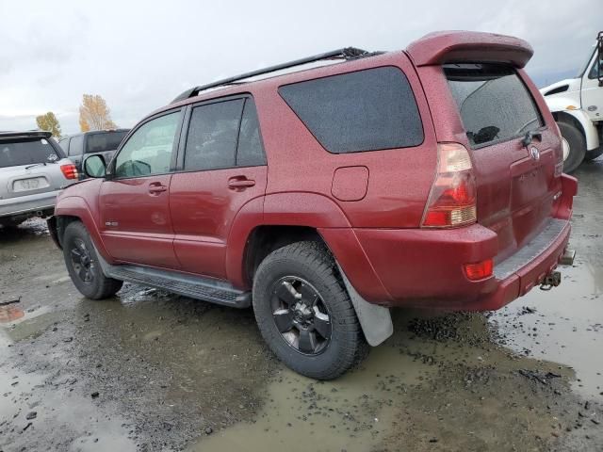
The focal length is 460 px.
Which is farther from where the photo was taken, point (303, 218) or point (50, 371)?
point (50, 371)

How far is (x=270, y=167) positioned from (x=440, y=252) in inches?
45.4

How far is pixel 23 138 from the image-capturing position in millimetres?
7613

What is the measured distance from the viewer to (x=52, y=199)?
7.57 metres

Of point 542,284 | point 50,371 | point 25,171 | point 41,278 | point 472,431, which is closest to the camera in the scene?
point 472,431

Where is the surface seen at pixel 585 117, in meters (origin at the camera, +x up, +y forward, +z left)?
(1.94, 8.17, -5.06)

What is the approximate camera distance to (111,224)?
4.07m

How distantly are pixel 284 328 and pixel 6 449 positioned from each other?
1679 millimetres

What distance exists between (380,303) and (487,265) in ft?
2.02

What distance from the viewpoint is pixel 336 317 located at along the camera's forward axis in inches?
104

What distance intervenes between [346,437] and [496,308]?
1.02 m

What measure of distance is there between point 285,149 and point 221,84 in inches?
40.0

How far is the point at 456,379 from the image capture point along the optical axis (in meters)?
2.77

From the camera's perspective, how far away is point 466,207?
2.20 m

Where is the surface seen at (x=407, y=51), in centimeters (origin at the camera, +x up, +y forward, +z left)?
(90, 237, -55)

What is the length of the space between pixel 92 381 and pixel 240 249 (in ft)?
4.53

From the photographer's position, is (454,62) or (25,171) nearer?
(454,62)

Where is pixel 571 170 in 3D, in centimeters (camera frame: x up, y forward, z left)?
(103, 856, -503)

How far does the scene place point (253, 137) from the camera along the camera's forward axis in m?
2.96

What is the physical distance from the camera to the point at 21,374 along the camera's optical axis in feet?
11.0

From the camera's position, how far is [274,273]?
285 cm

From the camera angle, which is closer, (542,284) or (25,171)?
(542,284)

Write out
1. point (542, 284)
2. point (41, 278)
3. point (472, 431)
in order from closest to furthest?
1. point (472, 431)
2. point (542, 284)
3. point (41, 278)
